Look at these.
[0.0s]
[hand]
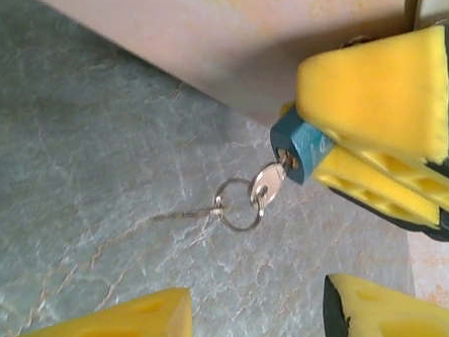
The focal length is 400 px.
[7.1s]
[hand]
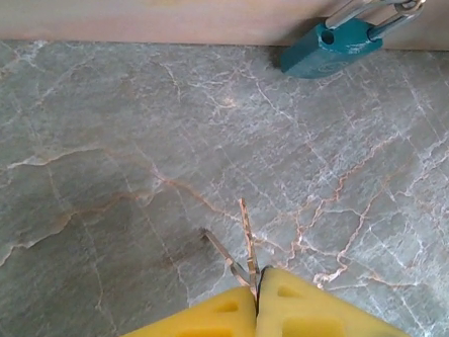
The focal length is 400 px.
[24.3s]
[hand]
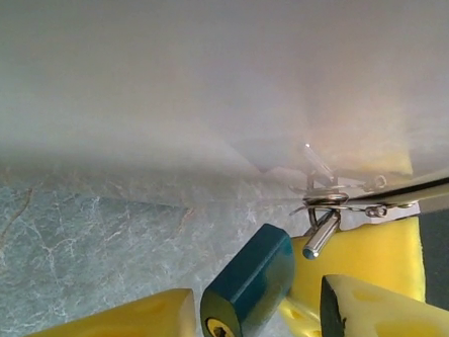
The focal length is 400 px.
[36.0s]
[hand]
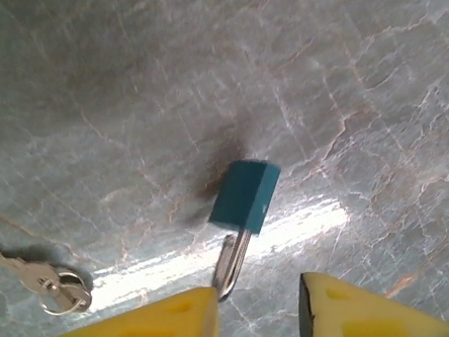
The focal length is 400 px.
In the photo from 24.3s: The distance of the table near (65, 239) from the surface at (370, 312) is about 12.4 cm.
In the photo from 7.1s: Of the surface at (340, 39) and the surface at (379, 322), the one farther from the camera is the surface at (340, 39).
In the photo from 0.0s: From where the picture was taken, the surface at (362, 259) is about 43.1 cm away.
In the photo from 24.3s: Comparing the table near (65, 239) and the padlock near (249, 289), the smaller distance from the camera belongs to the padlock.
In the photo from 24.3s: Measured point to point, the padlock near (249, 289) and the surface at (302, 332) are 4.6 cm apart.
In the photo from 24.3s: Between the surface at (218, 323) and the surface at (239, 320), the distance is 0.6 cm.
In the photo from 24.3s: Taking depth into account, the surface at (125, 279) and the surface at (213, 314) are 11.0 cm apart.
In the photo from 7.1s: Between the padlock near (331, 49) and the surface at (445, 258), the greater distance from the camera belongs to the surface at (445, 258).
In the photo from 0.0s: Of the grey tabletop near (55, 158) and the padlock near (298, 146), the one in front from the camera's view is the padlock.
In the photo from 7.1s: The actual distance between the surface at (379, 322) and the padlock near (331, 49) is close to 7.8 cm.
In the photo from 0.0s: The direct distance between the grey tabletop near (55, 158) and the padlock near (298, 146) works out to 8.8 cm.
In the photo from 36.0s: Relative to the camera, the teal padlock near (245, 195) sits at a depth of 14.0 cm.
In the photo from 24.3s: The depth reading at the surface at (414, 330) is 7.0 cm.
